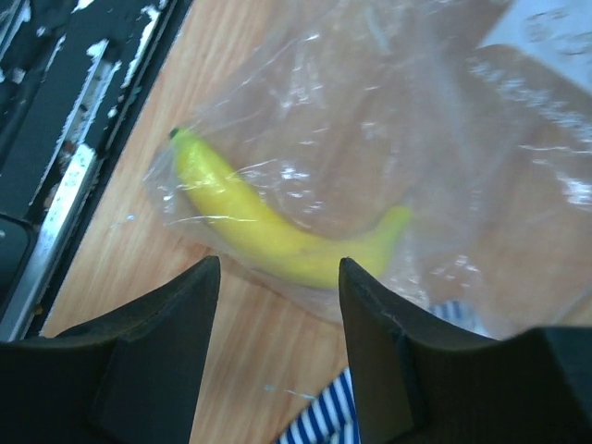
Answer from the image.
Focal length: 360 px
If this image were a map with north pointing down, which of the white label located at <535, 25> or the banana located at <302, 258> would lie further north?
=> The banana
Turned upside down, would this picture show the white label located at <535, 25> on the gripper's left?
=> Yes
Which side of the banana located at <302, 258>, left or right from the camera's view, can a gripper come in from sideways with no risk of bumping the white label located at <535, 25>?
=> Left
